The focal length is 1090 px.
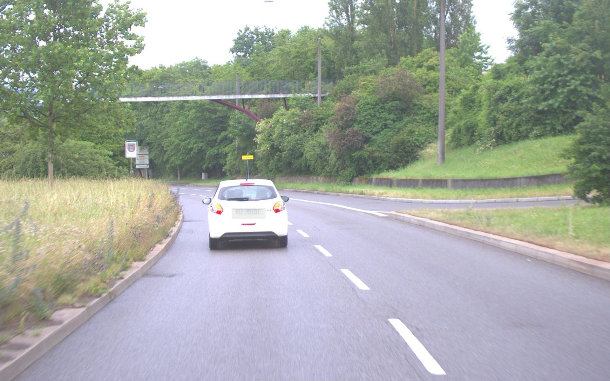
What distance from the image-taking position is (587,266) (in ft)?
52.4

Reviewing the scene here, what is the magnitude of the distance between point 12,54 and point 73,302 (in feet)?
88.2

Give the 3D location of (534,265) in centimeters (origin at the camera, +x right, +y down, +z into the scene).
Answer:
(370, 125, 1741)

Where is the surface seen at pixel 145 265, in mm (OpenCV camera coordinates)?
(-2526, 1258, 17518)

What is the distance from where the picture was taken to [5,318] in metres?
10.00

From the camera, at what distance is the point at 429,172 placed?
5564cm

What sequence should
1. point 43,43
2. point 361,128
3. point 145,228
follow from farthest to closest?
point 361,128
point 43,43
point 145,228

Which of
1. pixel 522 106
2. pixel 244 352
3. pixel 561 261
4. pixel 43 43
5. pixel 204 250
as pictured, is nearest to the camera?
pixel 244 352

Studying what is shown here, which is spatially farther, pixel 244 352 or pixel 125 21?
pixel 125 21

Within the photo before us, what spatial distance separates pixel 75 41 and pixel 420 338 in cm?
3096

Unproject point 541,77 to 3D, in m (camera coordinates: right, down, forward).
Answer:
(11.40, -5.15, 51.93)

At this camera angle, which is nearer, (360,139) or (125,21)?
(125,21)

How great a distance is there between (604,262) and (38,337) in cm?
900

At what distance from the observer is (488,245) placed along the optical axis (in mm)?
21297

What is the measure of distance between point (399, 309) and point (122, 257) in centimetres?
423

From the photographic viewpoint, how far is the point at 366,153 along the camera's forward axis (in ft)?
219

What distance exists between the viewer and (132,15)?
39127mm

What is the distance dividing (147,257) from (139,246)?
1.57 feet

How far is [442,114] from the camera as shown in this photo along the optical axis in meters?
66.9

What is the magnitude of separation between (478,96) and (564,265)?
43.0 metres

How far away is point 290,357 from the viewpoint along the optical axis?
30.5 ft

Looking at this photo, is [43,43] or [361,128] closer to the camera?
[43,43]

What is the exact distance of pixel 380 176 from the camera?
64830 millimetres
